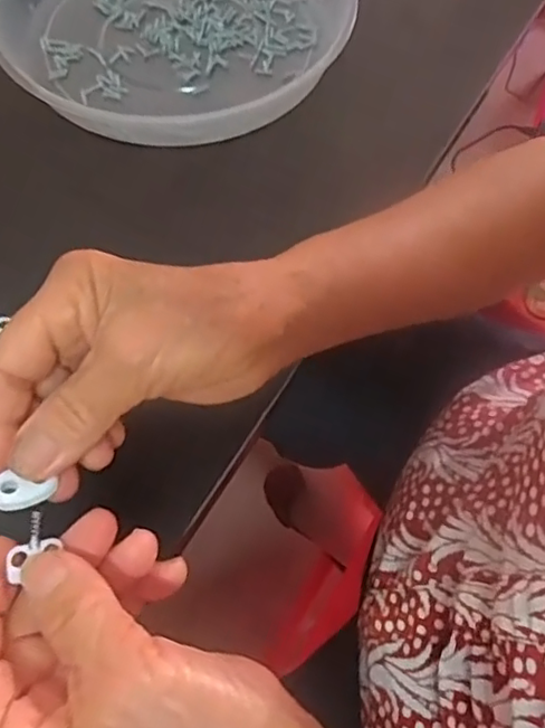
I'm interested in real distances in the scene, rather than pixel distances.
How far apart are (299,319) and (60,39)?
316 millimetres

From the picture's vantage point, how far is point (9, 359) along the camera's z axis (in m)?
0.238

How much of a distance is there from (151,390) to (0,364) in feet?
0.178

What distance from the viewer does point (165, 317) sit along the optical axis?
0.755 ft

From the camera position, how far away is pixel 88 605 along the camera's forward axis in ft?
0.706

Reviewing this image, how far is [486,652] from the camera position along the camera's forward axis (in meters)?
0.299

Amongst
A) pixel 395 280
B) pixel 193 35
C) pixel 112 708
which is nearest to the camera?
pixel 112 708

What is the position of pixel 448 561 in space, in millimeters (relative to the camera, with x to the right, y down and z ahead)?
(91, 99, 341)

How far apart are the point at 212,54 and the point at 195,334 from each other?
281mm

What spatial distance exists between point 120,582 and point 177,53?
0.345 meters

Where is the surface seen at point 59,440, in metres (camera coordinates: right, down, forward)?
(-0.075, 0.026, 0.240)

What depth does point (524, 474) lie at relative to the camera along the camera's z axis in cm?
28.2

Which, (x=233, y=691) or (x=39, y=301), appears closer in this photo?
(x=233, y=691)

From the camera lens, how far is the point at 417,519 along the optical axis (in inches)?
14.79

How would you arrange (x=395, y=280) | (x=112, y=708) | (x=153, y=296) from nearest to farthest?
(x=112, y=708)
(x=153, y=296)
(x=395, y=280)

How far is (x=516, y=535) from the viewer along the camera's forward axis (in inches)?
10.90

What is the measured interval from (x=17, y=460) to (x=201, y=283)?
8.9 centimetres

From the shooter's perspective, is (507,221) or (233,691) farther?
(507,221)

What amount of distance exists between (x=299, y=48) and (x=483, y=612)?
1.192 ft

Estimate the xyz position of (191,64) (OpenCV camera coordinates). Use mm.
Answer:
(-54, -204, 426)

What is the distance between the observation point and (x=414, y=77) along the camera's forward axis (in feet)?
2.510

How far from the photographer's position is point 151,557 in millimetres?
250

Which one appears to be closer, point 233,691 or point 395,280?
point 233,691
